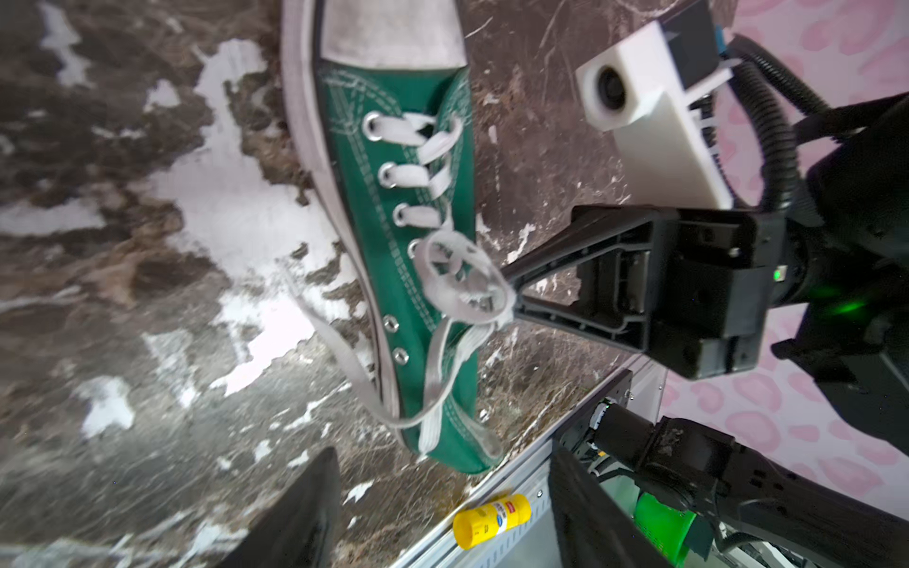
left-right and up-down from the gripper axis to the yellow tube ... 4.9 centimeters to the right, 23.1 centimeters down
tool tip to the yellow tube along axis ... 11.0 centimeters
